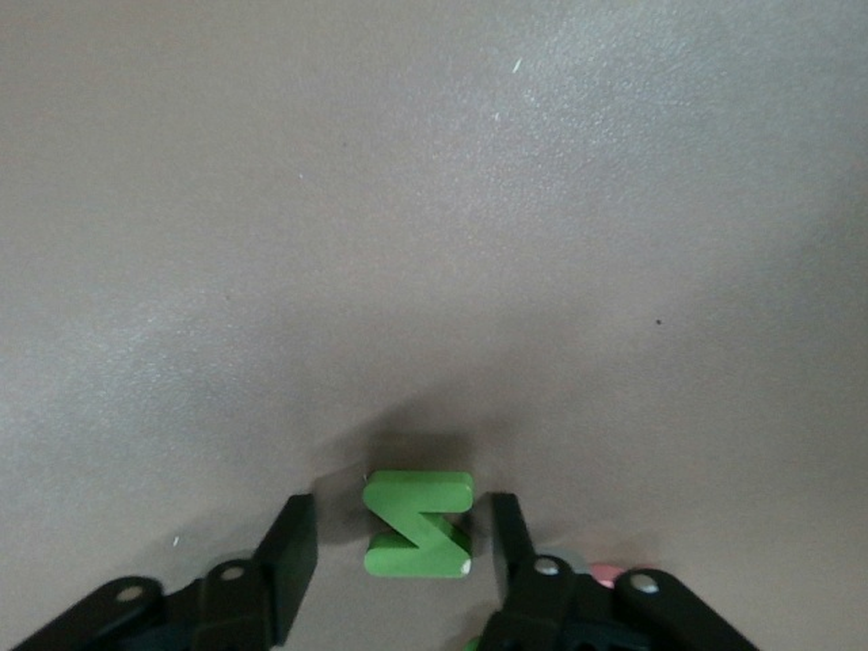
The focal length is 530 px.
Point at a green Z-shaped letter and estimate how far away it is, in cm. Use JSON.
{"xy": [426, 548], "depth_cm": 15.3}
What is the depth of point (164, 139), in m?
0.15
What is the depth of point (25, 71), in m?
0.15
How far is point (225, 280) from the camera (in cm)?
15.3
